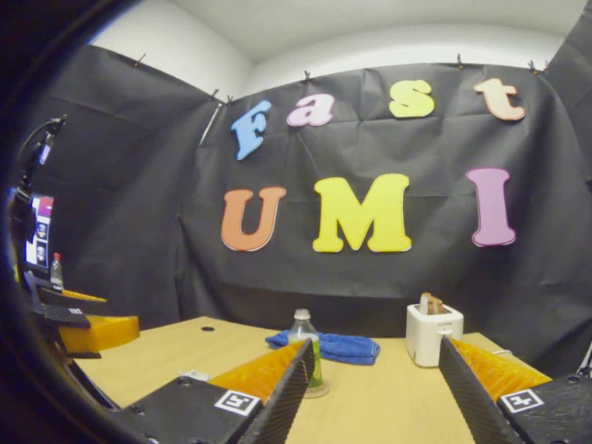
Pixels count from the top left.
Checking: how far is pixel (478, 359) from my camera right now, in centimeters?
8.5 centimeters.
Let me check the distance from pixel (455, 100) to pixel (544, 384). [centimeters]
111.2 centimeters.
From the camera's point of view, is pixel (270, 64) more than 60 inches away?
Yes.
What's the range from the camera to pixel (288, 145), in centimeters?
106.4 centimeters.
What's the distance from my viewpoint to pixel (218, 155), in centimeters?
126.9 centimeters.
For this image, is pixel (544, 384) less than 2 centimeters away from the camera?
No.
